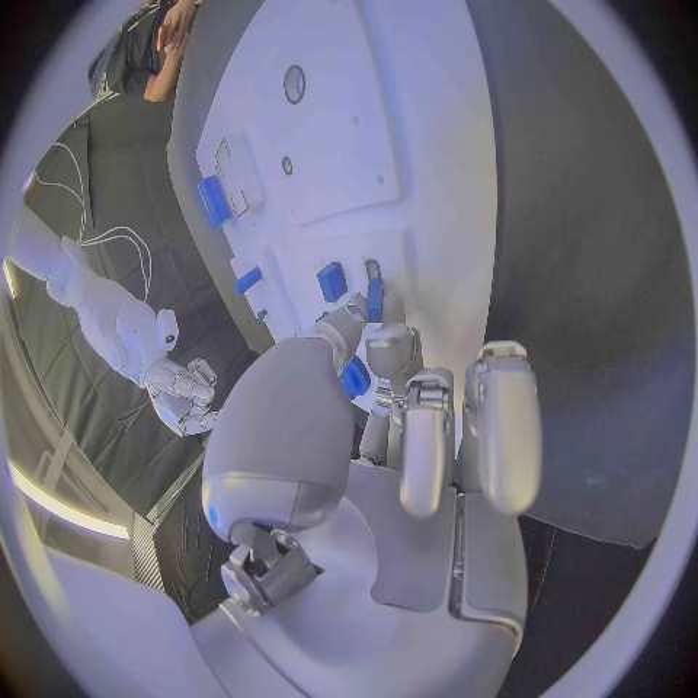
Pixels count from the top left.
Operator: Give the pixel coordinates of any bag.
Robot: I can't spot any bag.
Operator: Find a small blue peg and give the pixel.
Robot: column 354, row 381
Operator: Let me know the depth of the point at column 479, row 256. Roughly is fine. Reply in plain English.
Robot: That's 9 cm.
